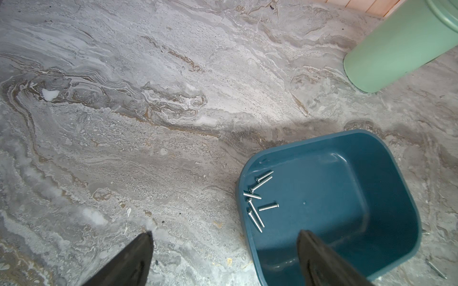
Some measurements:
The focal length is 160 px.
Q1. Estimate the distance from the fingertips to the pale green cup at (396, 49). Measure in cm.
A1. 39.6

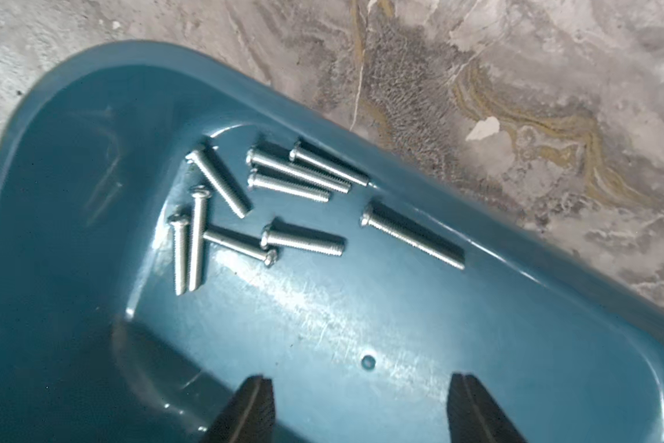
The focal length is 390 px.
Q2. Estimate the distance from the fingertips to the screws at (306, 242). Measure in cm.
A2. 7.4

